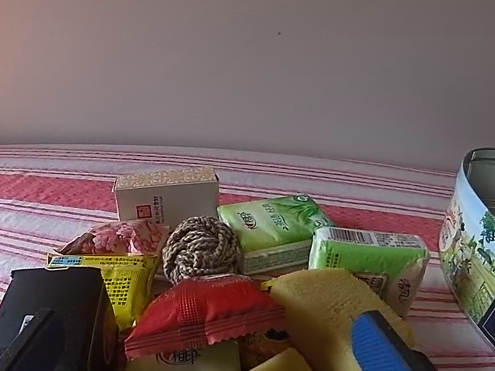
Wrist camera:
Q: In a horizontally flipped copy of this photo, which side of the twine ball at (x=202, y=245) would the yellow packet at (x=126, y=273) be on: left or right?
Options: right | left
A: right
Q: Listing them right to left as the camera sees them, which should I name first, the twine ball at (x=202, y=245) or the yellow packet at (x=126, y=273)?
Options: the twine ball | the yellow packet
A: the twine ball
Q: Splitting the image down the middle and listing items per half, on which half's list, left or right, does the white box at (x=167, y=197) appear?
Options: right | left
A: left
